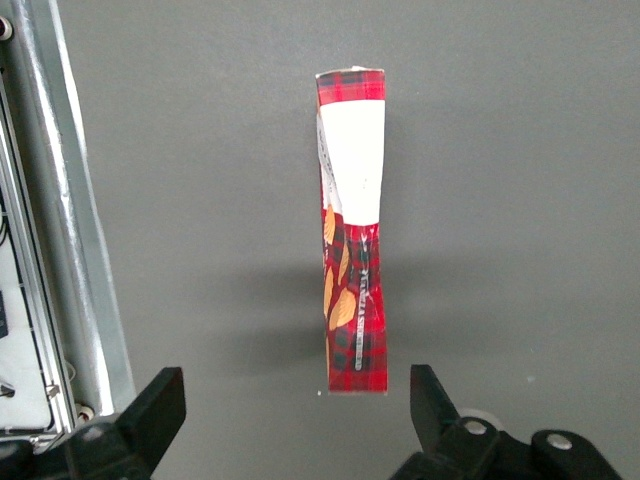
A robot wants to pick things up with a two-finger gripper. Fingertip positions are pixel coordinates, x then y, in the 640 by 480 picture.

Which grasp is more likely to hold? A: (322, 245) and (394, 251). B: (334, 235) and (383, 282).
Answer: A

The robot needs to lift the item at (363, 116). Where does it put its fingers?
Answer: [[323, 239], [391, 237]]

